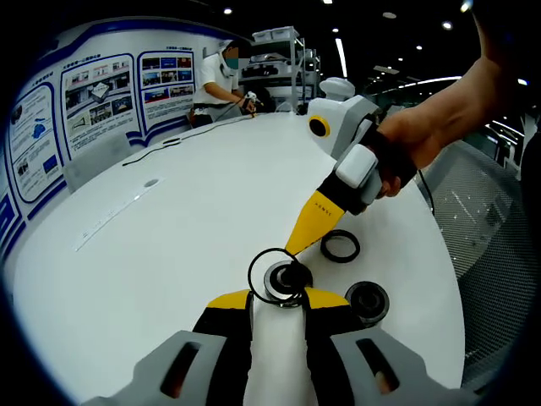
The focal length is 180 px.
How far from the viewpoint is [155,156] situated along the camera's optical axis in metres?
0.581

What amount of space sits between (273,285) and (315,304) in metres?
0.058

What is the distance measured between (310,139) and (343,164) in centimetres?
51.7

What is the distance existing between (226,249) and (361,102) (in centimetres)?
21.3

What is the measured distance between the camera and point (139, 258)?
6.99 inches

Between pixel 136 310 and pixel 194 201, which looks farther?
pixel 194 201

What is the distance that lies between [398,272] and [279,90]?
270.7 centimetres

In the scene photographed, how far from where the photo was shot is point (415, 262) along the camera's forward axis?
0.514 ft

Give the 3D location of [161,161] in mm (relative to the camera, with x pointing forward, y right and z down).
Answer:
(514, -386, -160)

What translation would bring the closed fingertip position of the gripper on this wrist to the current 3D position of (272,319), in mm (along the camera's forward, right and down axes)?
(13, -5, 34)

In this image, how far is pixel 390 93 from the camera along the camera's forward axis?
3.478 meters

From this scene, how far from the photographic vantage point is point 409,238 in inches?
7.49

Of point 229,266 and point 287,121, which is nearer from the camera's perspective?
point 229,266

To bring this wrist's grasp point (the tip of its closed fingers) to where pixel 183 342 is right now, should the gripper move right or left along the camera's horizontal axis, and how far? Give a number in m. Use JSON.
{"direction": "left", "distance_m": 0.040}

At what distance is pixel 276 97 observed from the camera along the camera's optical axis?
7.413 ft

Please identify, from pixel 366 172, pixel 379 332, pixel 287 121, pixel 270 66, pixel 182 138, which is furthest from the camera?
pixel 270 66

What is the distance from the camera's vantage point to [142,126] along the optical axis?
158.0 cm

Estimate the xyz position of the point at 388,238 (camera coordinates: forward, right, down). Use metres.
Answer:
(0.194, 0.146, 0.040)

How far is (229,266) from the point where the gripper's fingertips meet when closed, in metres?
0.078

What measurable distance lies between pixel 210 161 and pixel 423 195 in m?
0.525

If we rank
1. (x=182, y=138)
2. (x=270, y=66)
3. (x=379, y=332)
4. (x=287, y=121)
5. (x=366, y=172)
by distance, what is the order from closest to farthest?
(x=379, y=332)
(x=366, y=172)
(x=182, y=138)
(x=287, y=121)
(x=270, y=66)

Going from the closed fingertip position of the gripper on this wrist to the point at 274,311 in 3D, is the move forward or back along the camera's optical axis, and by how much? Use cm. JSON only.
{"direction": "forward", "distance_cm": 1.9}

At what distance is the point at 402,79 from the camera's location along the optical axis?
307.6 cm

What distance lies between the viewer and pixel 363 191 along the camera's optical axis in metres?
0.127

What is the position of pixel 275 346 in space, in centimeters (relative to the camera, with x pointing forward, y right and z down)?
(10.8, 0.1, 10.7)

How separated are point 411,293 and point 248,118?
1369 millimetres

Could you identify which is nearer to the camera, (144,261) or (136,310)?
(136,310)
